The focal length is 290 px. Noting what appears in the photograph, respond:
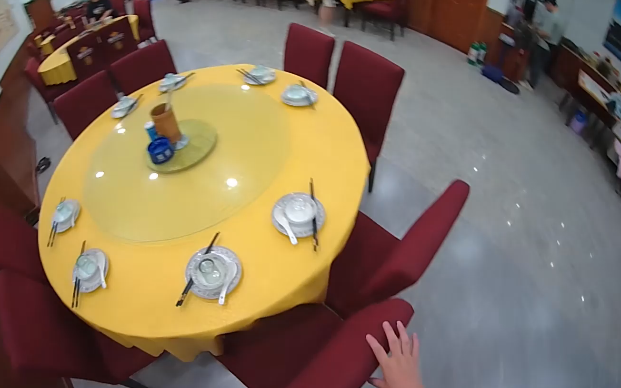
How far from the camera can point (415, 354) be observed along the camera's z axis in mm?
514

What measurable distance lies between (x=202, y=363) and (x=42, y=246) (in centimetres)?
98.6

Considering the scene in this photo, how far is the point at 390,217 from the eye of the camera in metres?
2.15

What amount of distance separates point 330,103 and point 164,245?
38.40 inches

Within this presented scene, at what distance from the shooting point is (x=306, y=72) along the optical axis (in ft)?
5.58

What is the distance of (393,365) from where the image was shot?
0.50 m

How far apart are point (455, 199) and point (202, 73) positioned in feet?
5.11

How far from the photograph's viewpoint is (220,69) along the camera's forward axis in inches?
64.53

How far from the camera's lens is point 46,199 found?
103.5cm

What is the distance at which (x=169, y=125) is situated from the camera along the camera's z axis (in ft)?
3.78

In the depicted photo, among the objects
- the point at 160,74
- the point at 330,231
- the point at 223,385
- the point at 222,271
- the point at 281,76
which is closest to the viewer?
the point at 222,271

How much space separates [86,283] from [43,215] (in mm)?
563

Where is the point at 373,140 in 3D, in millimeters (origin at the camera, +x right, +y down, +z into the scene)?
(355, -304, 1622)

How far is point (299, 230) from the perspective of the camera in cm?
92.0

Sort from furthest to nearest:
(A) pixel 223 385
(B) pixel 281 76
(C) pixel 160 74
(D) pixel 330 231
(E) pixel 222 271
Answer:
(C) pixel 160 74, (B) pixel 281 76, (A) pixel 223 385, (D) pixel 330 231, (E) pixel 222 271

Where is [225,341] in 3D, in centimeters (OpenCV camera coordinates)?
(-31.0, 54.3, 95.2)

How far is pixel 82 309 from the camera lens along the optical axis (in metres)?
0.71

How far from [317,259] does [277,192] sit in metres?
0.30

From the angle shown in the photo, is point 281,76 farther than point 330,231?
Yes

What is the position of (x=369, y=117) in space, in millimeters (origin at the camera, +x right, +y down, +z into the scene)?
(330, -426, 1572)

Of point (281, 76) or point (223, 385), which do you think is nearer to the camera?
point (223, 385)

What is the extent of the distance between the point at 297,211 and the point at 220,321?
1.381 feet
